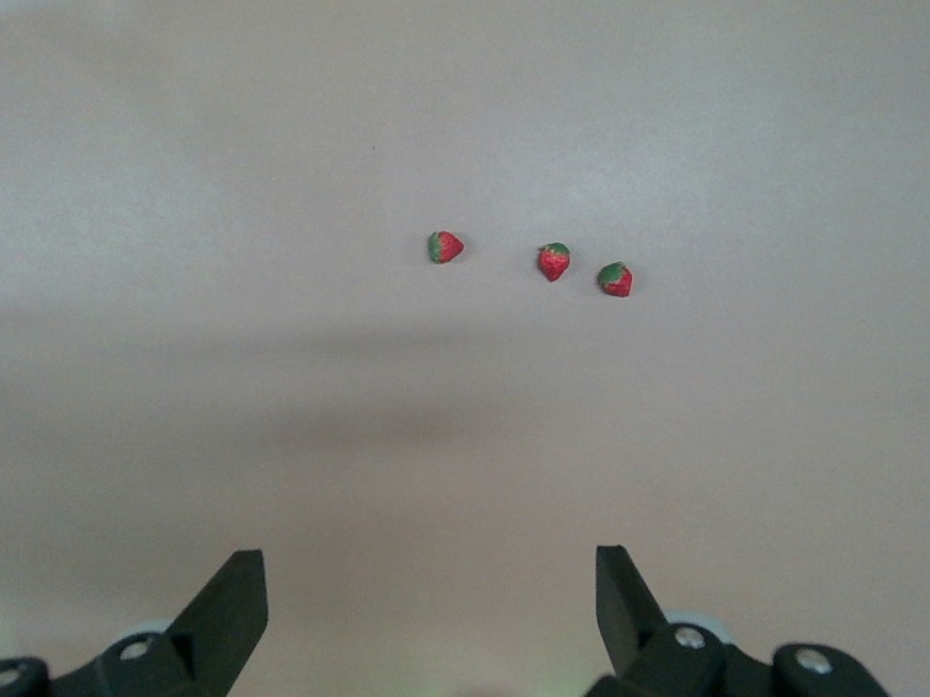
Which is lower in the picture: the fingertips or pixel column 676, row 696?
Pixel column 676, row 696

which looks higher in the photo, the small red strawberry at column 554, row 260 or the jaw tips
The small red strawberry at column 554, row 260

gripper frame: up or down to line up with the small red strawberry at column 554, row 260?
Up

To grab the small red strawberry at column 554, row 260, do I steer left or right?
Right

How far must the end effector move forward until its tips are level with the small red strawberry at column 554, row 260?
Approximately 41.9 cm

